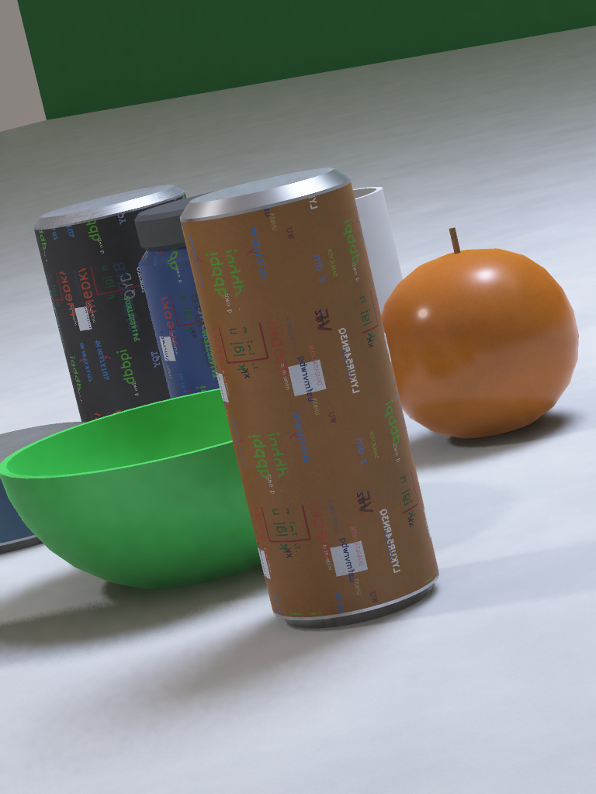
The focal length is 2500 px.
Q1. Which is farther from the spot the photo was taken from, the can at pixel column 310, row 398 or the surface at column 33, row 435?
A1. The surface at column 33, row 435.

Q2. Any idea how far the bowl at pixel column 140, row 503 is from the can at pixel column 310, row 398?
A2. 10 centimetres.

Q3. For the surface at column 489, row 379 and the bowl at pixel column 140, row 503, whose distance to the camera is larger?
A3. The surface at column 489, row 379.

